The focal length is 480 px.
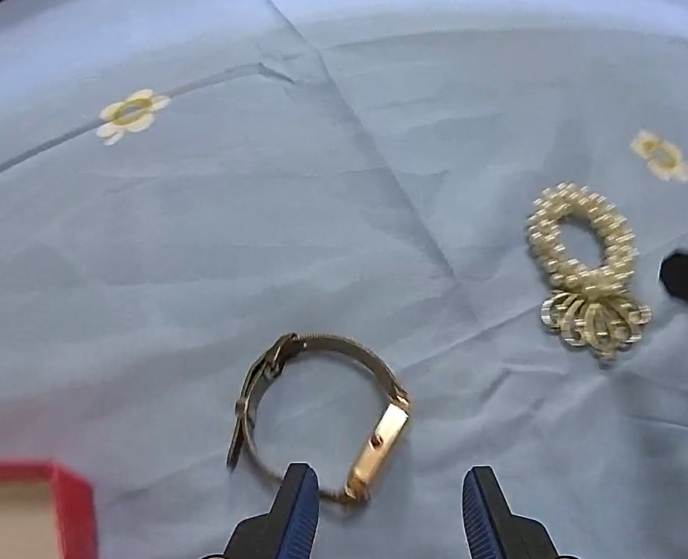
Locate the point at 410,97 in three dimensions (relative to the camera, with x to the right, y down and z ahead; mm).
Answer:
(36, -107, 266)

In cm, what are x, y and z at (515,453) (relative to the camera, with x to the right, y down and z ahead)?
(6.1, 6.1, 15.6)

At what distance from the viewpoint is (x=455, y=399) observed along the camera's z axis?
0.552ft

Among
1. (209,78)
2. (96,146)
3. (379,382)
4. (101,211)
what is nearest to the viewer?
(379,382)

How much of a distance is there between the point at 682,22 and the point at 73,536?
2.320 feet

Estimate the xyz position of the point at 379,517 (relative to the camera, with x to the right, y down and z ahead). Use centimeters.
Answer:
(1.1, 7.8, 14.4)

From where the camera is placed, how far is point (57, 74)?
11.83 inches

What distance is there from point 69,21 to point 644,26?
56.5cm

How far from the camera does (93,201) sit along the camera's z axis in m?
0.22

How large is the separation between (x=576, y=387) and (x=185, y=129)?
0.765 ft

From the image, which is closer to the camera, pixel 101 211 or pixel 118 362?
pixel 118 362

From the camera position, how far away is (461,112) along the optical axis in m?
0.26

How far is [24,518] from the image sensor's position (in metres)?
0.14

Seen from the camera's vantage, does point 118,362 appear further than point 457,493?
Yes

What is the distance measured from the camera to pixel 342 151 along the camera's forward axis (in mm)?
238

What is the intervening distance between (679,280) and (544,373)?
65 millimetres

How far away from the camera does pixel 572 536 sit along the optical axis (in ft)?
0.45

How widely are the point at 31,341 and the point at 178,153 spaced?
119mm

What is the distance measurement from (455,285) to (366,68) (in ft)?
0.54

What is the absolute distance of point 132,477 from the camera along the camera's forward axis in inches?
5.95

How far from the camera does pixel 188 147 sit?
0.792 feet

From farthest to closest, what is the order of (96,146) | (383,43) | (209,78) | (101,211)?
(383,43) → (209,78) → (96,146) → (101,211)

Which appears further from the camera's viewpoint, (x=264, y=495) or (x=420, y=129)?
(x=420, y=129)
